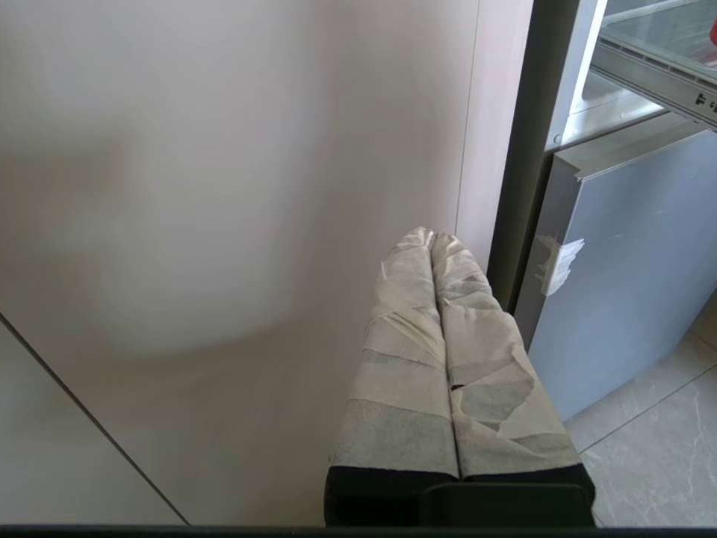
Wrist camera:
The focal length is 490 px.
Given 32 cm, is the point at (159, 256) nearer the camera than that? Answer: no
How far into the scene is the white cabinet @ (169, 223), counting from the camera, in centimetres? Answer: That's 42.6 cm.
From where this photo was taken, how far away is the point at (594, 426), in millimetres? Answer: The camera is 1126 mm from the point at (594, 426).
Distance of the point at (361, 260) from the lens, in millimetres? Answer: Its depth is about 567 mm.
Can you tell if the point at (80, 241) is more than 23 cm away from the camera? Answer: yes
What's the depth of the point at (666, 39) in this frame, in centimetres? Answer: The depth is 62.3 cm.
